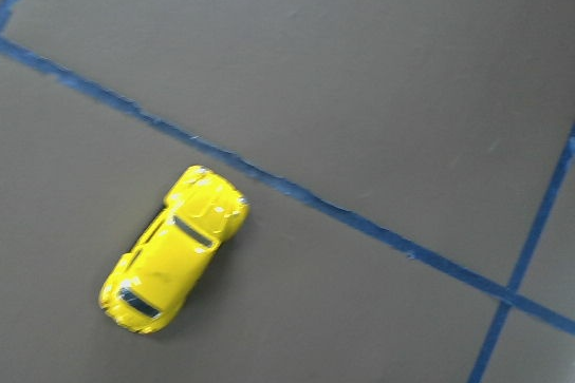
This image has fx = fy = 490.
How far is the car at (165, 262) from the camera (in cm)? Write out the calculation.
Real size ≈ 10.7 cm
Opposite edges: (120, 324), (225, 180)
Size in pixels = sqrt((225 - 120)^2 + (324 - 180)^2) = 178 px
Distance from the camera = focal length * real size / size in pixels = 490 * 10.7 / 178 = 29.5 cm
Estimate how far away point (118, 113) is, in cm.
31.4
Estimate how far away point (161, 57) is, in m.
0.319
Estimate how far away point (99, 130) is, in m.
0.312
